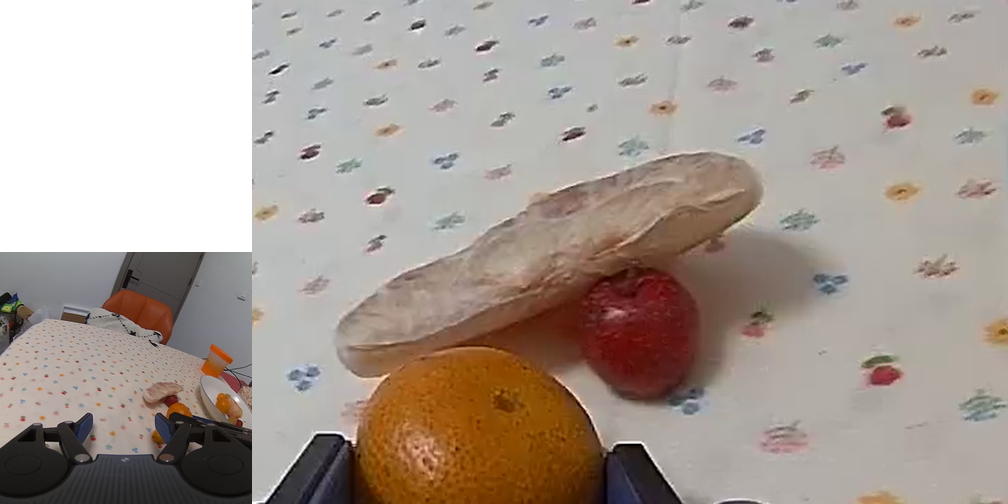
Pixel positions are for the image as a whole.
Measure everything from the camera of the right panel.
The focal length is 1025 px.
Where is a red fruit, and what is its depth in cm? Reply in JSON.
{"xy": [640, 328], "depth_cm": 18.5}
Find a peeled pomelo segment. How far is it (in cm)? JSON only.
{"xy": [548, 247], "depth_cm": 19.7}
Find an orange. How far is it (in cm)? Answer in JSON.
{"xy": [474, 472], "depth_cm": 12.7}
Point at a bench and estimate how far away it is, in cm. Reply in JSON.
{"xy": [319, 80], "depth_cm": 36.1}
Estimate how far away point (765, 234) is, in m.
0.219
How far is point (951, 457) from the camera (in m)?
0.156
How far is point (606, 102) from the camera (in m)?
0.288
